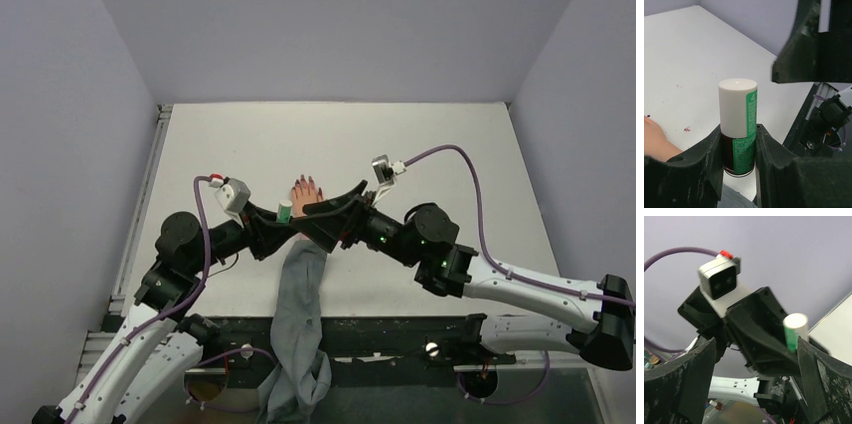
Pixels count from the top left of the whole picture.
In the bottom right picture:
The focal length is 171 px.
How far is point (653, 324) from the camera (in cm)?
61.8
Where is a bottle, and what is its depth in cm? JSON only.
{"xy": [795, 331], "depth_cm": 16.8}
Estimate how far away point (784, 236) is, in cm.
59.3
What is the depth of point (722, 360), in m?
0.75
